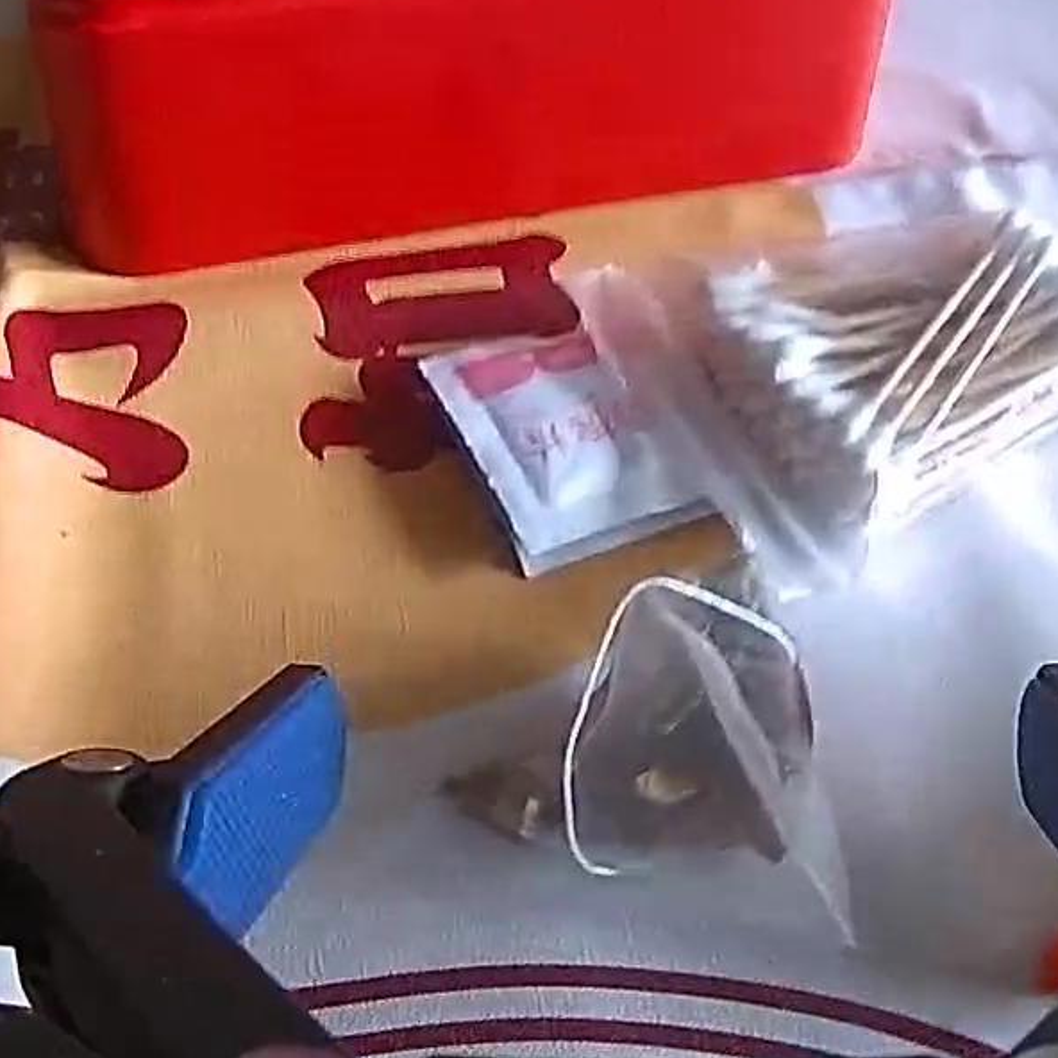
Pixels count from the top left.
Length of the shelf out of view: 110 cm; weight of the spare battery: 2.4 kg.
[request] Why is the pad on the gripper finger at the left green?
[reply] The pad on the left gripper finger is blue, not green.
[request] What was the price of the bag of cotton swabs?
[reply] The price of the cotton swabs cannot be determined from the photo.
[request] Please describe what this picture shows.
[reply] A gripper with blue pads is positioned over a surface bearing dark red characters, on which lie a clear mesh tea bag with a white string, a white packet with pink printing, a plastic bag of cotton swabs and a red container.
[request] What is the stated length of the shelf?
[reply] It is 110 cm.
[request] The red box at x=465, y=88 or the flat white packet at x=547, y=456: which one is farther away from the camera?
[reply] The red box
[request] What's the minimum gripper opening that fits around the flat white packet at x=547, y=456? [centimetres]
[reply] 3.0 centimeters
